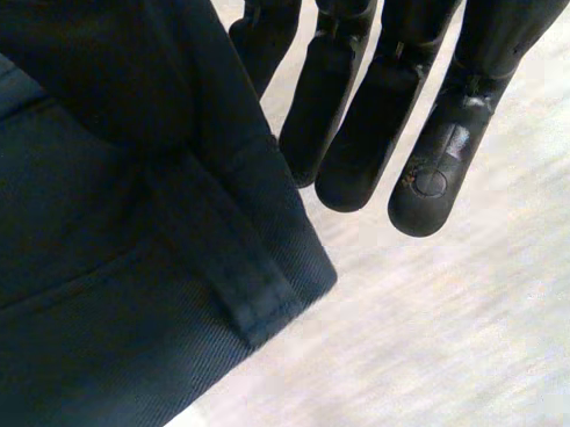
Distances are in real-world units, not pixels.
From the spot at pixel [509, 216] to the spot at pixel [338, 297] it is 8 in.
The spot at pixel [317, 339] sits 21 in from the camera.
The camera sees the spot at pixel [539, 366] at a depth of 19 in.
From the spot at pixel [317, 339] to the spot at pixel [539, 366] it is 9 in.
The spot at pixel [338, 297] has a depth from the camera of 21 in.
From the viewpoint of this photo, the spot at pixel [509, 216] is 20 in away.
